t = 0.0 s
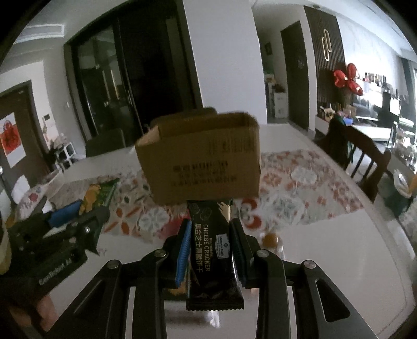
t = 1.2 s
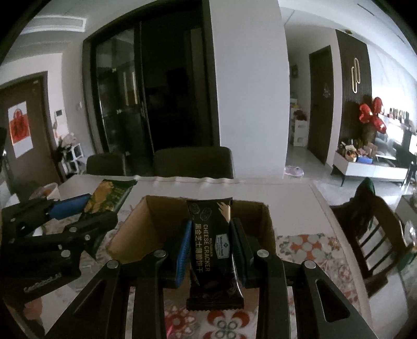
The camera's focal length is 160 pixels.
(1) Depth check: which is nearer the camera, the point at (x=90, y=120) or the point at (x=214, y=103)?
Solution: point at (x=214, y=103)
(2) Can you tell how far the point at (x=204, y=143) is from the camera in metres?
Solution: 1.564
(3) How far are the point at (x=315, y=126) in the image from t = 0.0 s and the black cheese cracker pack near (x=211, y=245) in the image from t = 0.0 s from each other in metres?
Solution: 2.749
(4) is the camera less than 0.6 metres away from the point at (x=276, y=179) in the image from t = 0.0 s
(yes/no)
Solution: yes
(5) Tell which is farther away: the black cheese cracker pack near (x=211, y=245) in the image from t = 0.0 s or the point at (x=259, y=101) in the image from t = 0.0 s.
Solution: point at (x=259, y=101) in the image from t = 0.0 s
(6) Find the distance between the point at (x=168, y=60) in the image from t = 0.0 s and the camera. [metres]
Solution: 1.251
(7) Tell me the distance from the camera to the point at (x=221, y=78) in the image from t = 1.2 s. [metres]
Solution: 1.087
